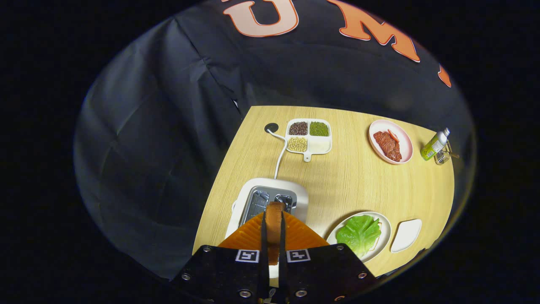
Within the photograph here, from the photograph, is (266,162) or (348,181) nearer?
(348,181)

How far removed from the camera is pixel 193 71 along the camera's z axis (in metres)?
0.495

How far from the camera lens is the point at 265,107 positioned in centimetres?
63.2

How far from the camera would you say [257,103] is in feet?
2.840

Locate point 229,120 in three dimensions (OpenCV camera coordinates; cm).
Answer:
(-28.8, -28.0, 84.3)

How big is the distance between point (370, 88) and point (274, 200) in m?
0.648

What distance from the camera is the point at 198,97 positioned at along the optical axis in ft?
1.977

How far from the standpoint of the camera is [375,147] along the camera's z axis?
37.3 centimetres

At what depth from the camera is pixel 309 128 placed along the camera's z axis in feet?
1.588

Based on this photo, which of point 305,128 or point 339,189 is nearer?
point 339,189

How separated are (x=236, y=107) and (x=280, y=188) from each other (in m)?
0.774

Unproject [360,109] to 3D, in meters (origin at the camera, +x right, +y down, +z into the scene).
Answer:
(0.434, -0.277, 0.559)

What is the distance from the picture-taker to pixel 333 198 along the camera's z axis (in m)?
0.348

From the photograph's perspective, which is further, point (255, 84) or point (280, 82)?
point (255, 84)

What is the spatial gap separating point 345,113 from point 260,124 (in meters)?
0.381

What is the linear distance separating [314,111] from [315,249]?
0.599 m

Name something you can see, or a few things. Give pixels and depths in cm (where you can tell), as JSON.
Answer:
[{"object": "greens", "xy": [359, 231], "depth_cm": 25.6}, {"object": "plate", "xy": [383, 236]}, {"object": "bread slice", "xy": [274, 219], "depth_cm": 11.6}, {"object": "toaster", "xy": [295, 192], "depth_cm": 22.3}]

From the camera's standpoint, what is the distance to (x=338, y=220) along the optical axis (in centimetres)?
31.1
